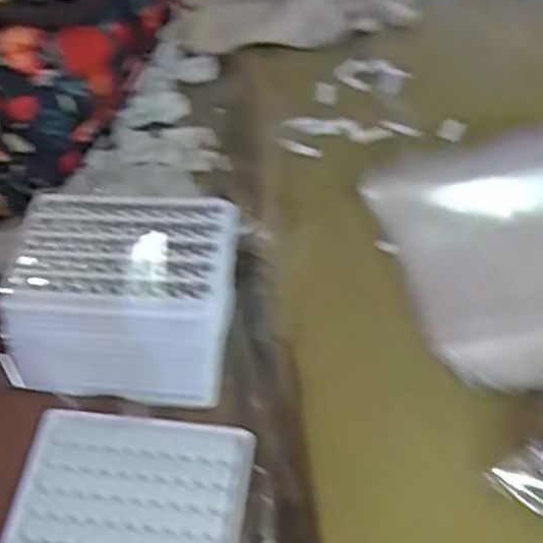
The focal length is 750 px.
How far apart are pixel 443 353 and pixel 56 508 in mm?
243

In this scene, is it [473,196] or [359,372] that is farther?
[473,196]

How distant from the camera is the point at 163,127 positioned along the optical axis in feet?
2.042

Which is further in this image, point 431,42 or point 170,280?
point 431,42

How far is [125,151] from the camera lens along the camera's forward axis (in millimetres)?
619

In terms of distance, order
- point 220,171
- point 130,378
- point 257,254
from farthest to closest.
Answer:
point 220,171, point 257,254, point 130,378

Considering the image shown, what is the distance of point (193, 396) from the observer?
1.507 ft

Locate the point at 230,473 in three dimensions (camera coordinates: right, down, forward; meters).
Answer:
(-0.024, 0.118, 0.426)

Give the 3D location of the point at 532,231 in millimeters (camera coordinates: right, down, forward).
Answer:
(169, -24, 512)

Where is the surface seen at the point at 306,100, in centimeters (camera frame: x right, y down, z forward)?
(2.6, -13.1, 61.2)

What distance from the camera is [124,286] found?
427mm

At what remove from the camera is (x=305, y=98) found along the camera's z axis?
61.4cm

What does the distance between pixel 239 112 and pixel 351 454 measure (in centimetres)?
32.6

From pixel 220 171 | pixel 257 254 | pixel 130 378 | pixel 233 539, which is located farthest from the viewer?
pixel 220 171

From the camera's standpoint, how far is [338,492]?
0.386m

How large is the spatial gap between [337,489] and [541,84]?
39.6cm

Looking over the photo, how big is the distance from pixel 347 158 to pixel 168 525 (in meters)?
0.286

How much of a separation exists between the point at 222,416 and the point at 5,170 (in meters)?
0.227

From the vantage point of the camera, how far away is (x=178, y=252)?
438 mm

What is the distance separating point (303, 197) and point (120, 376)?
0.176 m

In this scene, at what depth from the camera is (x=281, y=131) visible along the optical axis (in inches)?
22.66

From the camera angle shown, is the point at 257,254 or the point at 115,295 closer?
the point at 115,295

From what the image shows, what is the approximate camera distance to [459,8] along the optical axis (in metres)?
0.676
